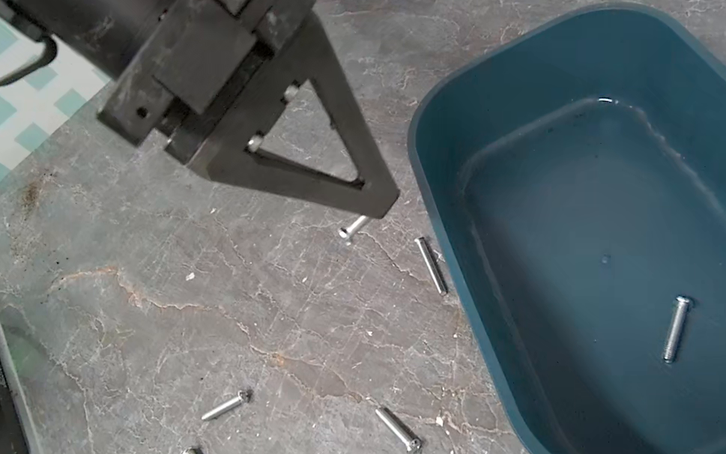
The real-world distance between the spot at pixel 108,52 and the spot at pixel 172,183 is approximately 33 cm.
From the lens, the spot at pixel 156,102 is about 16 cm away.
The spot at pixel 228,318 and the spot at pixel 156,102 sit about 25 cm from each other.
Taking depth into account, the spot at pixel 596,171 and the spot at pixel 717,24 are 14 cm apart.
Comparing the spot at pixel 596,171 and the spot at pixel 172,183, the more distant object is the spot at pixel 172,183.
